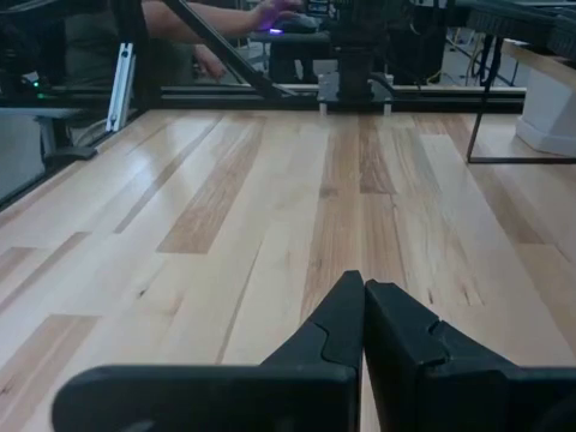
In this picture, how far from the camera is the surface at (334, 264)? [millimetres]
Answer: 318 millimetres from the camera.
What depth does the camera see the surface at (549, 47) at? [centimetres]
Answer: 26.6 centimetres.
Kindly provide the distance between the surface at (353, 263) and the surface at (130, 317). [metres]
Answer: Estimated: 0.170 metres.
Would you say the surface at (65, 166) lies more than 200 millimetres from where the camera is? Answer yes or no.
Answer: yes
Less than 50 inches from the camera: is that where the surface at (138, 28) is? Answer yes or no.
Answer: yes
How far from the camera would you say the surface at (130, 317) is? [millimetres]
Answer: The surface at (130, 317) sits about 282 millimetres away.
